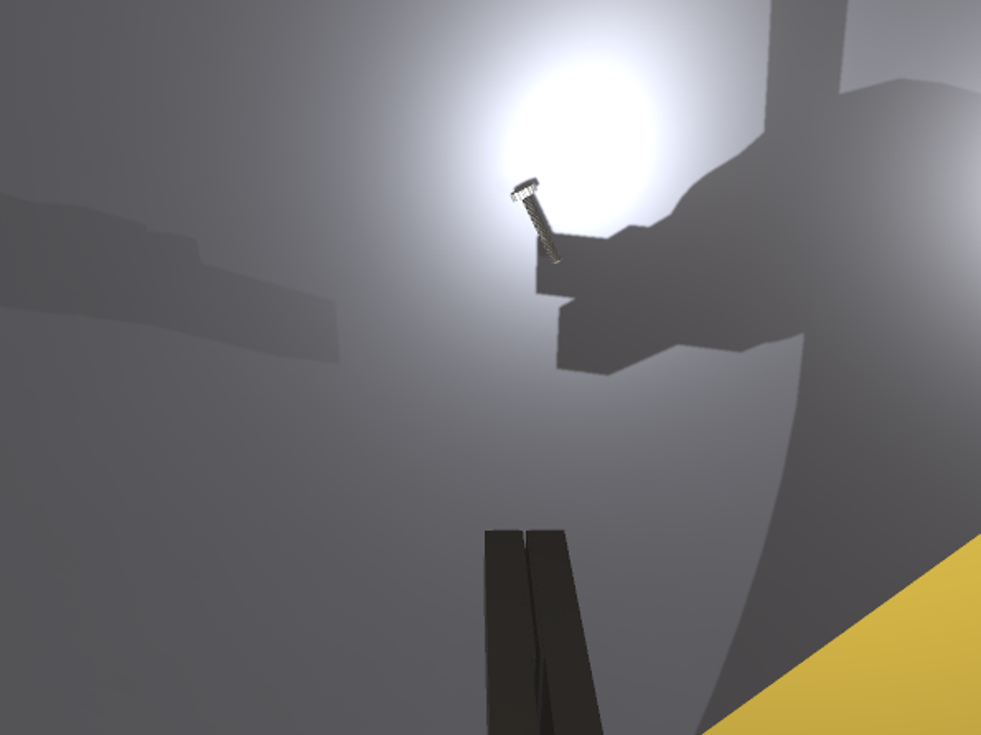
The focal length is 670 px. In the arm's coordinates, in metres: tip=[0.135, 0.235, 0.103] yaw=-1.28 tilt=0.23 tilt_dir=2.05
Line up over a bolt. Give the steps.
Bolt: at (536, 220)
Going straight down, the gripper lands at: (562, 378)
Gap right in the image ≈ -0.009 m
Gap up in the image ≈ 0.050 m
Image right, in the arm's axes = (cos(yaw), sin(yaw)) = (cos(-1.28), sin(-1.28)) = (0.287, -0.958)
Image up, in the arm's axes = (-sin(yaw), cos(yaw)) = (0.958, 0.287)
Move = gap right × image right + gap up × image up = -0.009 × (0.287, -0.958) + 0.050 × (0.958, 0.287) = (0.045, 0.023) m
Target = tip + move = (0.135, 0.235) + (0.045, 0.023) = (0.180, 0.258) m
Distance to move = √(0.045² + 0.023²) = 0.051 m
Already lined up (within 0.02 m)? 0.051 ≥ 0.02, so no
